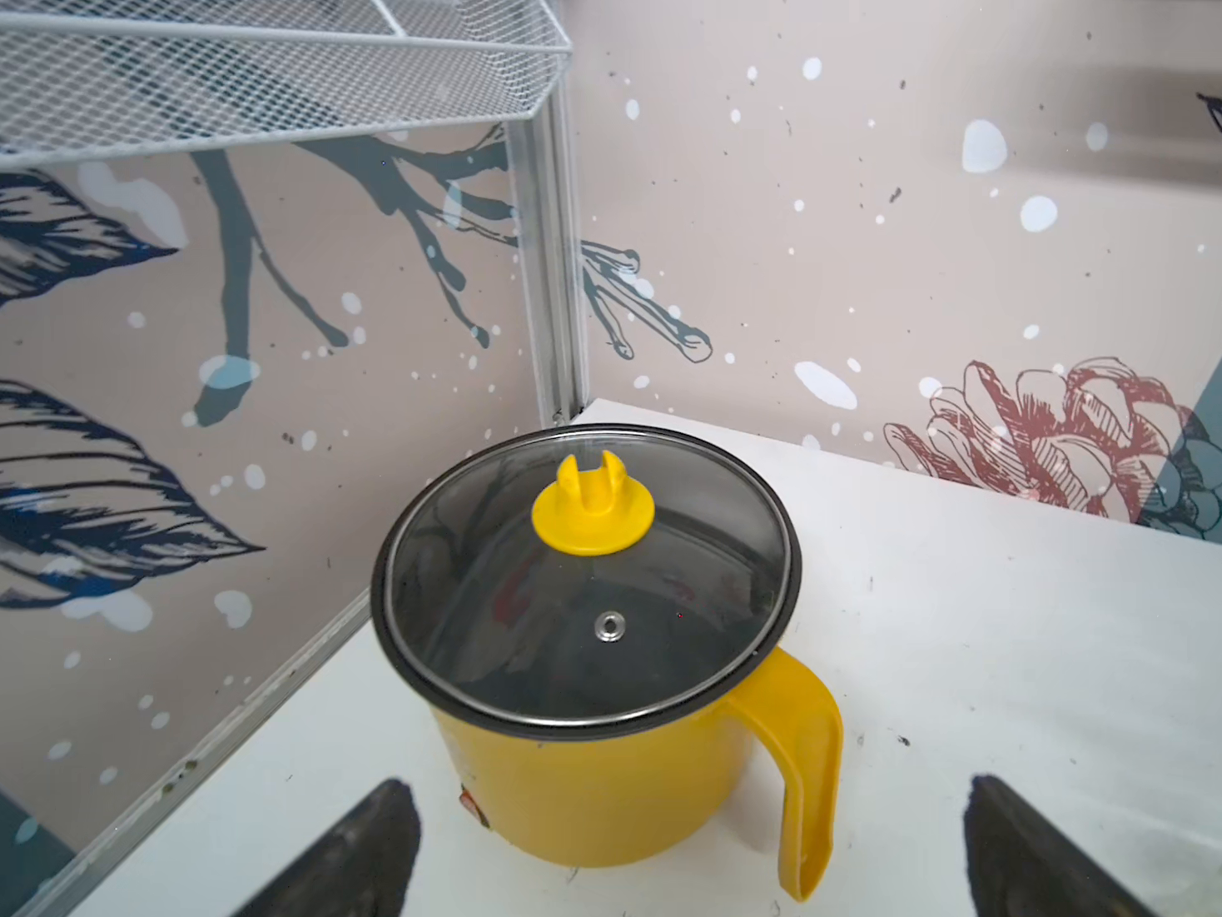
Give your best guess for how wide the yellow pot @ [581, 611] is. ~16.0cm
